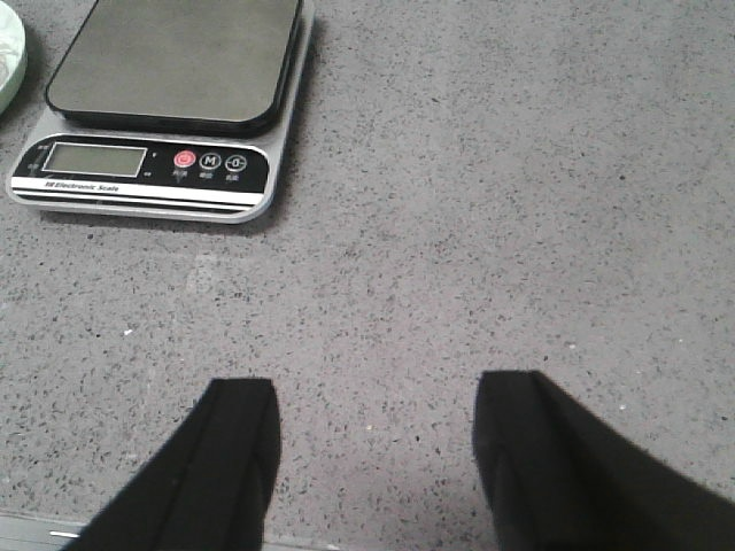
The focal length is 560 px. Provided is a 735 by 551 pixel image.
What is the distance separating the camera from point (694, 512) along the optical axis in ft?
0.215

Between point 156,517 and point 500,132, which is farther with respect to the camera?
point 500,132

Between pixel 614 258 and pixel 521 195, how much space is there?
0.062 meters

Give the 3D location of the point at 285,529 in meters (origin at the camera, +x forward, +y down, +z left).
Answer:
(0.234, 0.110, 0.032)

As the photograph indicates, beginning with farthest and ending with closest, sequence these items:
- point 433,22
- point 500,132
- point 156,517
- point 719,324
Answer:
point 433,22 → point 500,132 → point 719,324 → point 156,517

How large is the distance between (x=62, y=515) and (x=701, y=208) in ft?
1.165

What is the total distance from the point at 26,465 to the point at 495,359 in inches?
8.53

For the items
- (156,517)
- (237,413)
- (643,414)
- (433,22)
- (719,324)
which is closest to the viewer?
(156,517)

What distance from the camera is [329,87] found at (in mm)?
384

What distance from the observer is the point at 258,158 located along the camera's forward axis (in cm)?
31.9

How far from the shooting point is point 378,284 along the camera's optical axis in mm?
298

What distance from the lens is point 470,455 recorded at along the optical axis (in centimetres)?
25.0

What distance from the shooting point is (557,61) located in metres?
0.395

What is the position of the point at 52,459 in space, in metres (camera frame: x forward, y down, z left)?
(0.251, 0.087, 0.137)

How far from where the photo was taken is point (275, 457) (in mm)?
102

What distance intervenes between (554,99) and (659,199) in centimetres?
9.7

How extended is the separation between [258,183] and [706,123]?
282 mm

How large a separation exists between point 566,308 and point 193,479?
24.6cm

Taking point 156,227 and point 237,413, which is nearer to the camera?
point 237,413

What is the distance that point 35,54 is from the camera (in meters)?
0.406

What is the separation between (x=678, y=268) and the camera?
301 millimetres

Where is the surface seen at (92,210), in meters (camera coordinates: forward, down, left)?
(0.307, -0.028, 0.146)

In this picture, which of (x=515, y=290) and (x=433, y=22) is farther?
(x=433, y=22)
